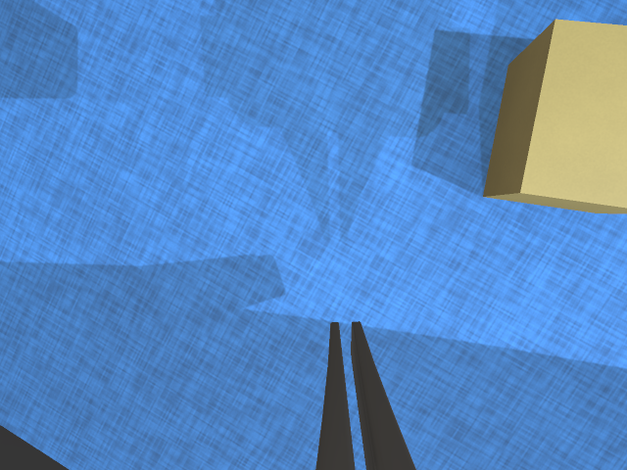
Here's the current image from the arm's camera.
* **distance camera to the block seen at (564, 121):** 4.6 inches
* **lens-to-point at (189, 255) distance:** 6.9 inches
* **the point at (325, 23) depth:** 6.3 inches
* **depth separation the point at (518, 150) to the point at (14, 169):** 2.2 inches
* **depth of the point at (400, 65):** 6.2 inches
* **depth at the point at (213, 152):** 6.7 inches
